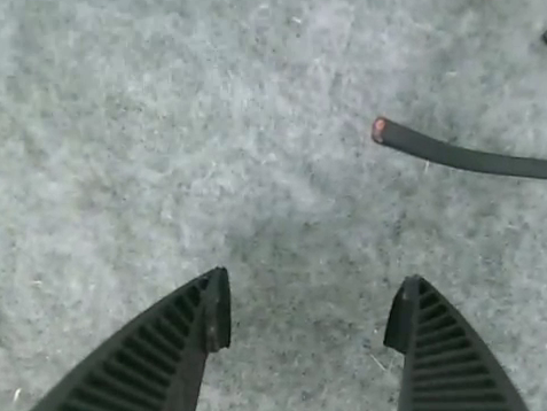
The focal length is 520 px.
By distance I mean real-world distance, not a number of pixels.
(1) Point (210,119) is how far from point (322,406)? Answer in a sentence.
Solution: Measured point to point, point (322,406) and point (210,119) are 0.082 metres apart.
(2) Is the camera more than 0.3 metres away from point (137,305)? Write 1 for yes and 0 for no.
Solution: 0
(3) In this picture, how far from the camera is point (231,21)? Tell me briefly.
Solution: The camera is separated from point (231,21) by 0.131 metres.
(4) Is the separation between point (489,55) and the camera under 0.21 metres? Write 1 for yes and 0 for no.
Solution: 1
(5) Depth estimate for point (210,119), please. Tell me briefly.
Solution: The distance between the lens and point (210,119) is 0.131 metres.
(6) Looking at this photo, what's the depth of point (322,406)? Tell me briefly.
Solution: The camera sees point (322,406) at a depth of 0.139 metres.
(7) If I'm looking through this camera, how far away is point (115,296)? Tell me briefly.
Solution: Point (115,296) is at a depth of 0.130 metres.
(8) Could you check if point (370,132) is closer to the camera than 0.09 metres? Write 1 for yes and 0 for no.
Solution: 0
